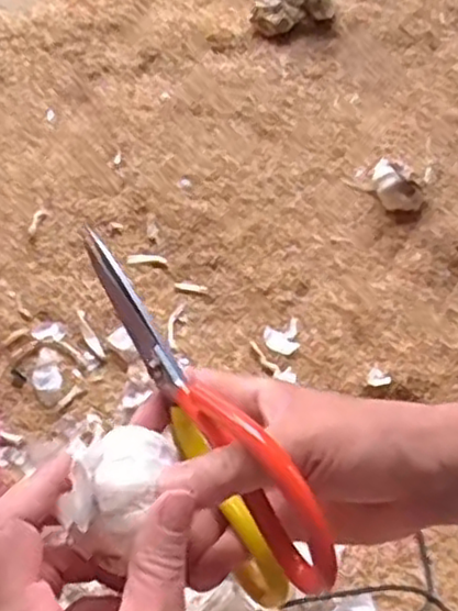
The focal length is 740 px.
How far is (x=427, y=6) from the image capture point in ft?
3.376

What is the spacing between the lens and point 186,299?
2.767 feet

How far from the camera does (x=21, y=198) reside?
90.4cm

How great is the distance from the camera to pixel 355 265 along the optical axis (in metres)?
0.854

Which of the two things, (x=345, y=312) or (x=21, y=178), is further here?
(x=21, y=178)

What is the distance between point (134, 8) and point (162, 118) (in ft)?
0.613

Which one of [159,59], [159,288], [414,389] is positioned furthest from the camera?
[159,59]

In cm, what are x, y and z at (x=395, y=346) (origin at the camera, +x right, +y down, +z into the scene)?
(17.9, 4.4, 78.9)

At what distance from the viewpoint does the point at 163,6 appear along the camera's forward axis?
1.018 metres

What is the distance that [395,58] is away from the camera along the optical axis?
997 millimetres

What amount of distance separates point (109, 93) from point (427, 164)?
1.355ft

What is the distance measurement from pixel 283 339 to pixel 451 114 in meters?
0.394

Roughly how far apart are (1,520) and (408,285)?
62.5cm

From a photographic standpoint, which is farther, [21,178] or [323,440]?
[21,178]

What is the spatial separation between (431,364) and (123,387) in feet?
1.059

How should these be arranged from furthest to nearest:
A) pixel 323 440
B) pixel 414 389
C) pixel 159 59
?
pixel 159 59 > pixel 414 389 > pixel 323 440

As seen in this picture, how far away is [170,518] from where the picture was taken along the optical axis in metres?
0.299

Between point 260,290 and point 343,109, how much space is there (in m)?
0.289

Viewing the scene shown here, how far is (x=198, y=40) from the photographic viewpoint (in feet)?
3.255

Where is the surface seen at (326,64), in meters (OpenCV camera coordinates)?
(0.131, -0.324, 0.987)

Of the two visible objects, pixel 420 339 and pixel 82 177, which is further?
pixel 82 177

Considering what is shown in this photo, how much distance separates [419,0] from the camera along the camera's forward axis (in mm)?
1032

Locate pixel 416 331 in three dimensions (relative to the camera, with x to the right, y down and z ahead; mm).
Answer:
(204, 28, 798)
